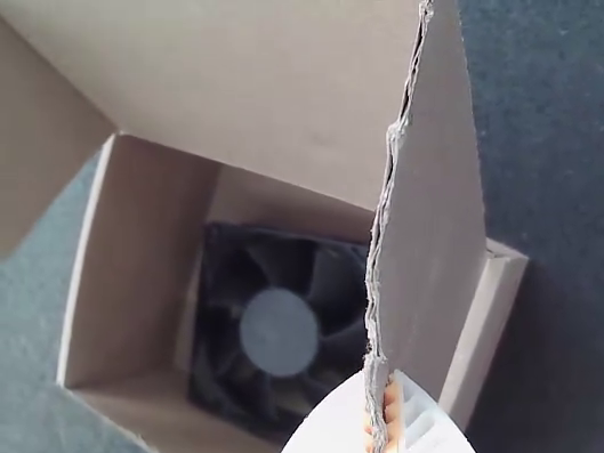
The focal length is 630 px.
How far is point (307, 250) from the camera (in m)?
0.29
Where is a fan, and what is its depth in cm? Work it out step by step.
Location: (280, 325)
Opposite edges: (269, 439), (291, 234)
Size in pixels = sqrt((291 - 269)**2 + (439 - 234)**2) = 206 px
Actual size ~ 10.4 cm
Distance = focal length * actual size / size in pixels = 630 * 10.4 / 206 = 31.8 cm
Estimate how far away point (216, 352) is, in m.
0.31
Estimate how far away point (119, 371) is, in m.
0.30
